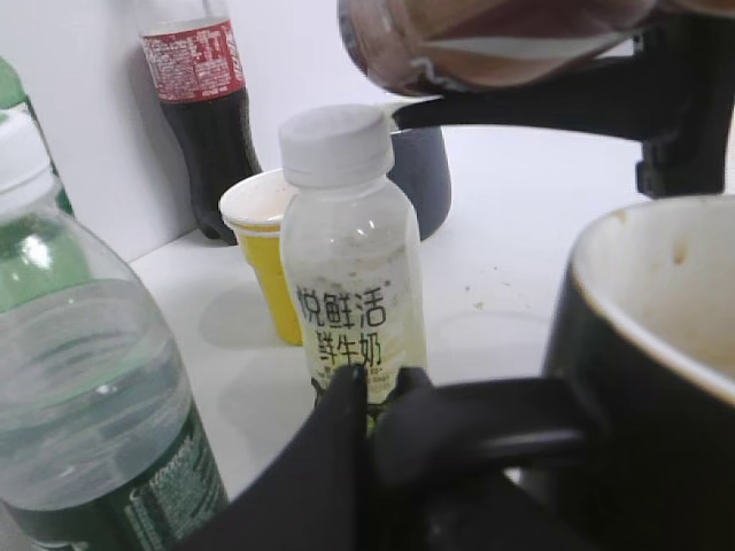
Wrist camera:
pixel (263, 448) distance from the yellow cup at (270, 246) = 96 millimetres
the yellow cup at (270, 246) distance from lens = 285 millimetres
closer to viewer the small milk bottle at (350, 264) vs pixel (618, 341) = Pixel (618, 341)
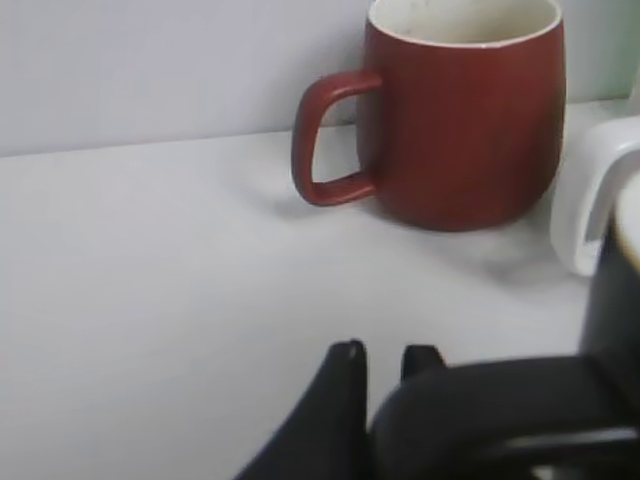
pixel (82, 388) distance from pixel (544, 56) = 199 millimetres
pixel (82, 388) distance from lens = 233 millimetres
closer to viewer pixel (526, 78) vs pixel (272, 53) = Pixel (526, 78)
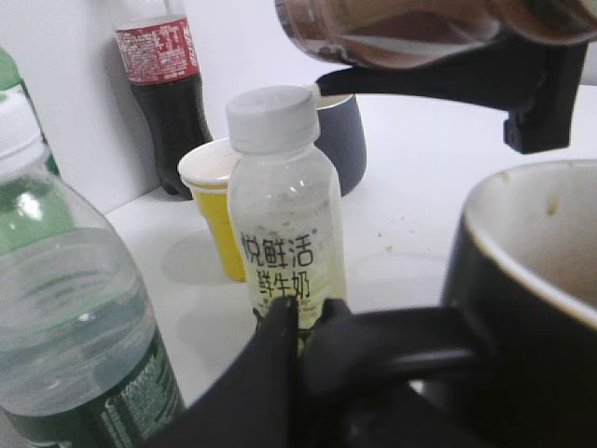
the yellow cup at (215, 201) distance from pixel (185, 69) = 167 millimetres
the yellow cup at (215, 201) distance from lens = 286 millimetres
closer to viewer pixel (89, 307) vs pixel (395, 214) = Pixel (89, 307)
